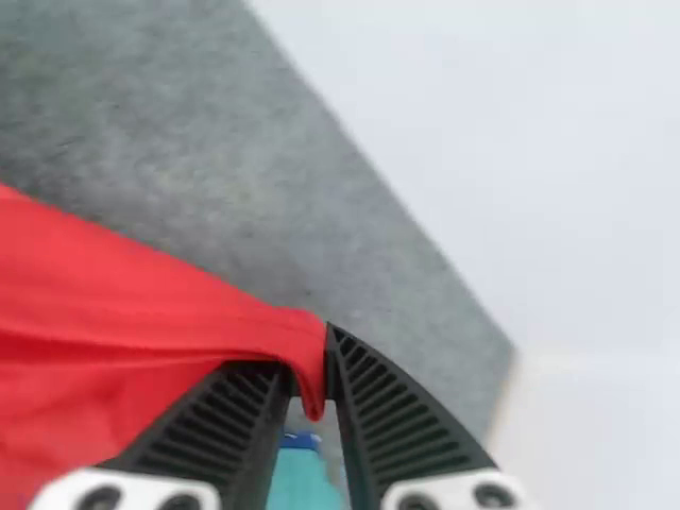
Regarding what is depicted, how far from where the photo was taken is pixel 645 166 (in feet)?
1.175

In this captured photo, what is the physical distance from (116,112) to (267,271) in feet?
0.516

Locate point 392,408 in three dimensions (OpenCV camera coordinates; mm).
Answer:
(9, 32, 99)

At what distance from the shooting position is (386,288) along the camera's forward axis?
482 mm

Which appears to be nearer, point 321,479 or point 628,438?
point 321,479

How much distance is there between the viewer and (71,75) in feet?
1.013

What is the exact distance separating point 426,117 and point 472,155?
53mm

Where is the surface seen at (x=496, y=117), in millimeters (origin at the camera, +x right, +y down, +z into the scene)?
(118, -111, 385)

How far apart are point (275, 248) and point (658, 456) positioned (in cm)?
40.6

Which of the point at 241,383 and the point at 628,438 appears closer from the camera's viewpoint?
the point at 241,383

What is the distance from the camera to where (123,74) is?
0.331 metres

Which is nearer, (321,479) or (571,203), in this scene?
(321,479)

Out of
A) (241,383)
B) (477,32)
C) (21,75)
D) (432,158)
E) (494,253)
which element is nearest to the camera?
(241,383)

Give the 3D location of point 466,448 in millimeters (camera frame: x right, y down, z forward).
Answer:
(21, 35, 87)

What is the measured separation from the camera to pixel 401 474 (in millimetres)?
84

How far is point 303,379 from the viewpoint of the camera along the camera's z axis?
0.119 m

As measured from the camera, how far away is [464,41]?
0.351m

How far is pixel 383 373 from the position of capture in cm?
11.3

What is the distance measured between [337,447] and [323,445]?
15 millimetres

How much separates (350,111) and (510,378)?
1.283 ft

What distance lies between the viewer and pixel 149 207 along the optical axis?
334mm

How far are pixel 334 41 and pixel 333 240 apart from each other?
0.552 ft

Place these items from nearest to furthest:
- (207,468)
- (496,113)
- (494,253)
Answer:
(207,468) < (496,113) < (494,253)
